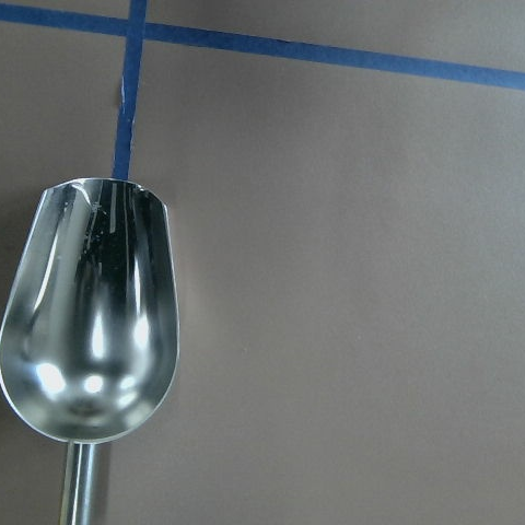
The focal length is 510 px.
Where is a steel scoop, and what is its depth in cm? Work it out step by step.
Position in the image: (89, 317)
Endpoints: (2, 328), (173, 374)
Span in the image = √((173 - 2)² + (374 - 328)²) = 177 px
True span ≈ 9.8 cm
Depth = focal length · true span / span in the image = 510 · 9.8 / 177 = 28.2 cm
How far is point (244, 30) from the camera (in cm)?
30.6
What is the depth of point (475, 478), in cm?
34.0
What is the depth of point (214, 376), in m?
0.33
